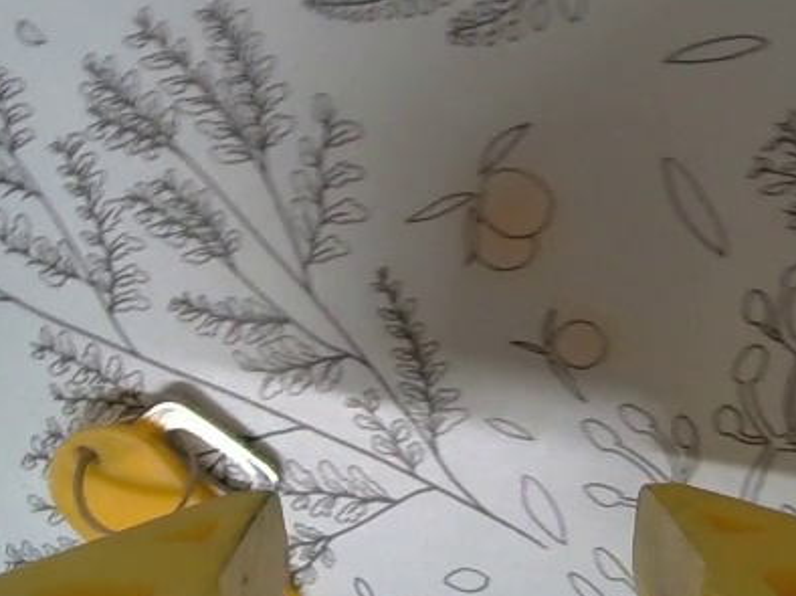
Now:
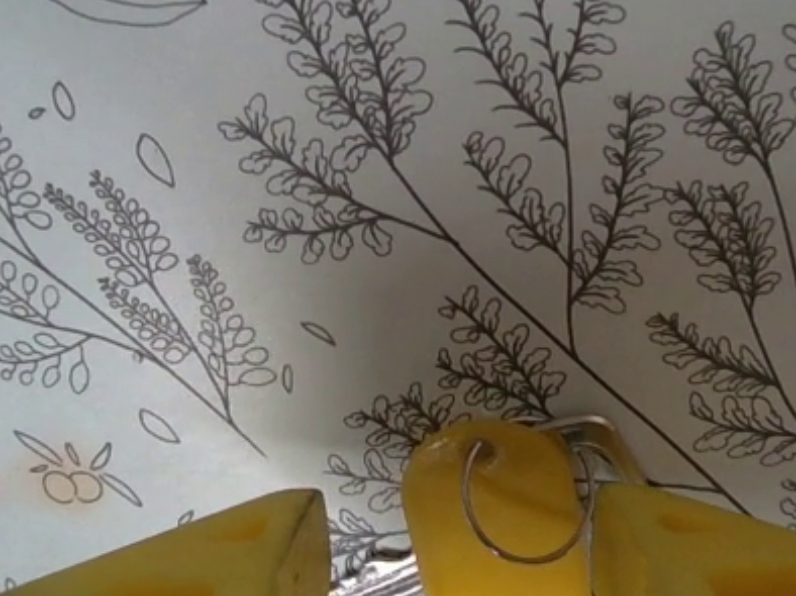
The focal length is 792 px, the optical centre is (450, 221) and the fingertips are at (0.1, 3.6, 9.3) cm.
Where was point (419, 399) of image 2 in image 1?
[58, 429]
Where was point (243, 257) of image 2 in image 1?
out of view
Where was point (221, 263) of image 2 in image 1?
out of view
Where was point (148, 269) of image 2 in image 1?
out of view
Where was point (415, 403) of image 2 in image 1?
[58, 433]
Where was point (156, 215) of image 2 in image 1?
out of view
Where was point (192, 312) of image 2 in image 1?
out of view
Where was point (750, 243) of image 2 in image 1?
[202, 214]
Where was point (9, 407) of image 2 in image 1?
out of view
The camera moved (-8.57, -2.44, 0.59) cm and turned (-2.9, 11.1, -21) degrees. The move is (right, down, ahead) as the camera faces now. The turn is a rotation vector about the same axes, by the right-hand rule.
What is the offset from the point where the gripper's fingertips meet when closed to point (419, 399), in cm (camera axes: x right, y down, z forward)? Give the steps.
In image 1: (58, 429)
Lens distortion: small
With the camera's turn undone = (58, 429) rotated by (2.9, -11.1, 21) degrees = (-199, 209)
Parallax in x = -199 − 419 = -618 px
Pixels from centre = -199 − 450 = -649 px
Depth = (focal length × move right − pixels from centre × move ahead) / parallax = (792 × (-8.57) − (-649) × 0.59) / (-618) = (-6787.44 − (-382.91)) / (-618) = -6404.53 / (-618) = 10.4 cm
Right of the camera = (x − centre x) × depth / focal length = (419 − 450) × 10.4 / 792 = -0.4 cm
Down from the camera = (y − centre y) × depth / focal length = (399 − 221) × 10.4 / 792 = 2.3 cm
Offset = (right, down, depth) − fingertips = (-0.4, 2.3, 10.4) − (0.1, 3.6, 9.3) = (-0.5, -1.3, 1.1) cm
Between the fingers? maybe
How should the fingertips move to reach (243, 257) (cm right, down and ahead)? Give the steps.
In image 1: out of view, so can't triangulate
Depth by eye ≈ 9.9 cm
Right of the camera = (x − centre x) × depth / focal length = (243 − 450) × 9.9 / 792 = -2.6 cm
Down from the camera = (y − centre y) × depth / focal length = (257 − 221) × 9.9 / 792 = 0.5 cm
Offset = (right, down, depth) − fingertips = (-2.6, 0.5, 9.9) − (0.1, 3.6, 9.3) = (-2.7, -3.1, 0.6) cm
Between the fingers? no
